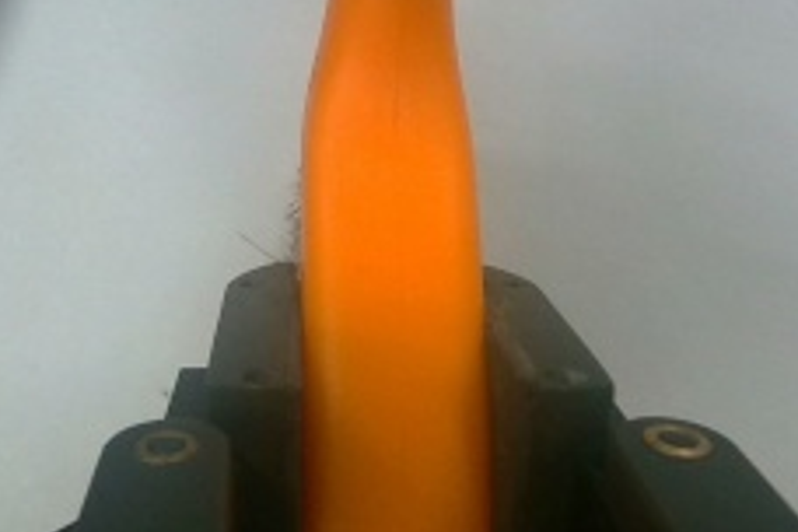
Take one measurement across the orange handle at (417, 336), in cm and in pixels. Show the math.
Actual span ≈ 2.0 cm
Edge pixels: (306, 336), (481, 336)
Span in the image = 481 - 306 = 175 px
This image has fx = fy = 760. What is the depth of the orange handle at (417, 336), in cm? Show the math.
Depth = focal length × actual span / span in the image = 760 × 2.0 / 175 = 8.7 cm
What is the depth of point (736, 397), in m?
0.137
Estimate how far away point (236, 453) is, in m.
0.077
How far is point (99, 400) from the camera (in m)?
0.172
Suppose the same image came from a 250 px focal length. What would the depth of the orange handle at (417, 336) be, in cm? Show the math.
Depth = focal length × actual span / span in the image = 250 × 2.0 / 175 = 2.9 cm
